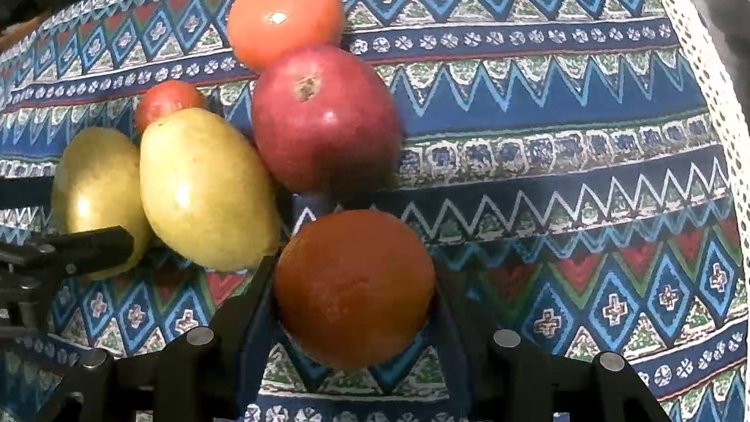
- the red apple at <327, 127> width estimate (cm): 6
- line length the green-yellow fruit at <207, 186> to the orange at <354, 278> (cm): 8
